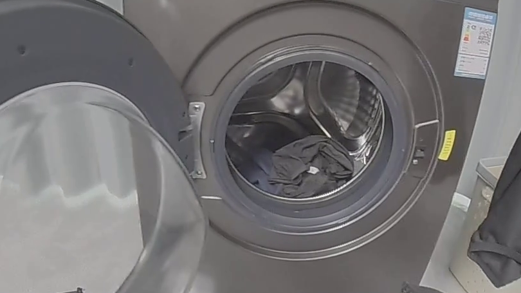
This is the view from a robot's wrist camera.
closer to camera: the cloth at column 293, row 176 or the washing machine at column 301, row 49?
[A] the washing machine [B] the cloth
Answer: A
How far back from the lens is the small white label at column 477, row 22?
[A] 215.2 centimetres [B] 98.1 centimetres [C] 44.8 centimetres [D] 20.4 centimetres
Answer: C
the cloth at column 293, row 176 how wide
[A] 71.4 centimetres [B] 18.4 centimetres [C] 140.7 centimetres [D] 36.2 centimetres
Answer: B
